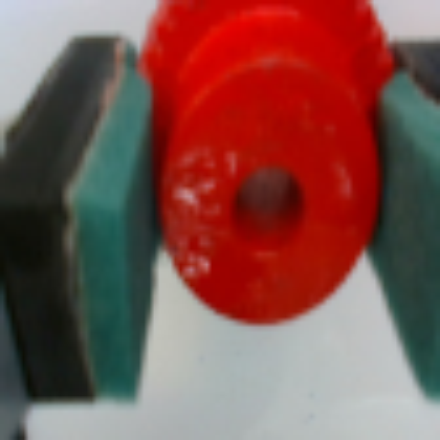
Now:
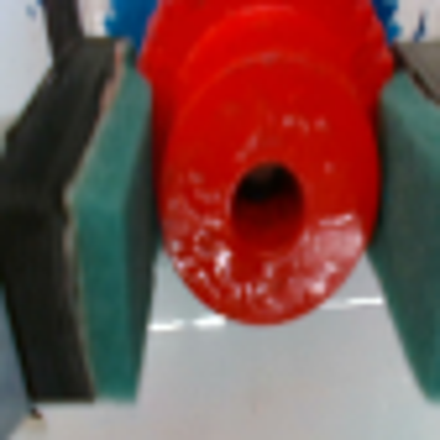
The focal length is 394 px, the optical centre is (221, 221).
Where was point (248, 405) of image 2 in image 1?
out of view
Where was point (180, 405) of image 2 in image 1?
out of view
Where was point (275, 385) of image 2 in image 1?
out of view
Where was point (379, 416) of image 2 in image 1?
out of view
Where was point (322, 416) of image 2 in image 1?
out of view
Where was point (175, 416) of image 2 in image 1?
out of view
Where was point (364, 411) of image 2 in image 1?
out of view
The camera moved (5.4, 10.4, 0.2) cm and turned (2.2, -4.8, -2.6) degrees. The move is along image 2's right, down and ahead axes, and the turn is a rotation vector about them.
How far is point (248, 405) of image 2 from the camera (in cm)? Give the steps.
Same point in image 1: out of view, so can't triangulate
Depth by eye ~ 39.6 cm
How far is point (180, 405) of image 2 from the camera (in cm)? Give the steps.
Same point in image 1: out of view, so can't triangulate
Depth by eye ~ 39.9 cm
